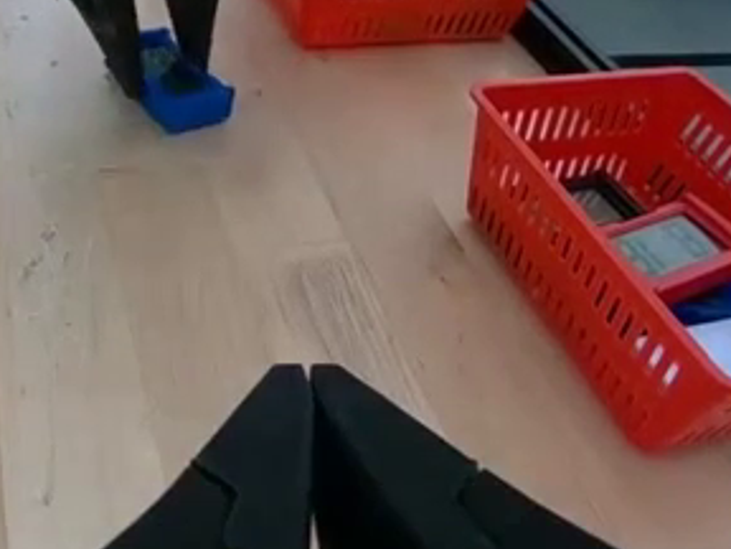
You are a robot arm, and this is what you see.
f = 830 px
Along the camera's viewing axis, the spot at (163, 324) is 29 cm out.
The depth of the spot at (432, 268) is 34 cm.
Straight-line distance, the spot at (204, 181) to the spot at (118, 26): 7 cm.
